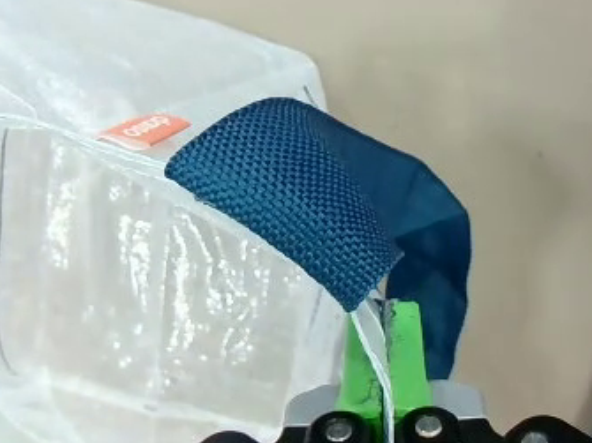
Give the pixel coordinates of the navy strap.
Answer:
(308, 196)

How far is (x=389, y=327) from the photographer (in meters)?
0.129

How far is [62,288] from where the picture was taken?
14.44 inches

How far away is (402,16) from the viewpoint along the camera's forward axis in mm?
352

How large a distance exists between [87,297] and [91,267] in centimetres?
1.8

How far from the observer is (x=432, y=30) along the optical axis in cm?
35.0

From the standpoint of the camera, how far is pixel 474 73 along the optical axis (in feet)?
1.146

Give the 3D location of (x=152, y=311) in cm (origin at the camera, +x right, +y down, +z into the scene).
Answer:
(-8.0, 5.1, 35.2)

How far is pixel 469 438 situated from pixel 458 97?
0.281m

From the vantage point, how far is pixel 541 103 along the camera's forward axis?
0.343 metres

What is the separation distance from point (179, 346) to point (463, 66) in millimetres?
226

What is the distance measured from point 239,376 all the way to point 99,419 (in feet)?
0.315

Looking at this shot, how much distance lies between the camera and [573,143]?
0.341 meters

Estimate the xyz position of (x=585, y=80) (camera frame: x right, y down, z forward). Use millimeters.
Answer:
(166, -80, 335)

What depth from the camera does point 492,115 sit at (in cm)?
35.0
